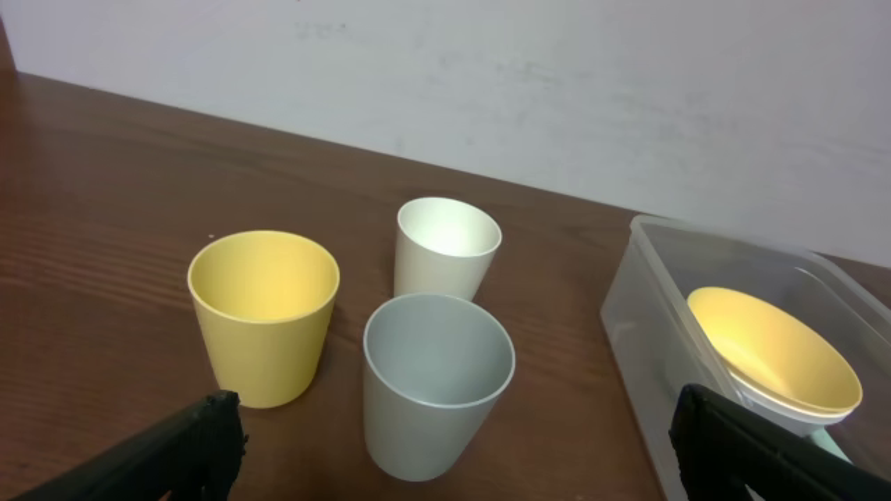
the yellow bowl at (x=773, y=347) horizontal side vs hand = right
fingers to the cups forward along the gripper's pointing direction (centimeters) = 14.7
